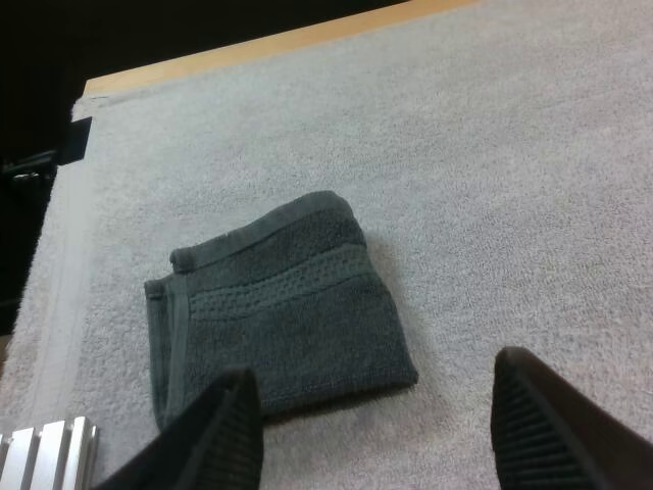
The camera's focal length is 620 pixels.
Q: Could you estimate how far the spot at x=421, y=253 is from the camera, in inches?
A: 16.0 inches
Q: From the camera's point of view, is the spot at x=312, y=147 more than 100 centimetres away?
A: nope
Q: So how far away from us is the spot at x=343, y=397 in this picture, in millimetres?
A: 340 millimetres
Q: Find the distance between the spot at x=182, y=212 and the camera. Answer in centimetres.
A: 48.0 centimetres
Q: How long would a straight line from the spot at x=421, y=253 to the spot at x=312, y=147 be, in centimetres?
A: 15.7 centimetres
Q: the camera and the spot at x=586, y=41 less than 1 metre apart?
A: yep
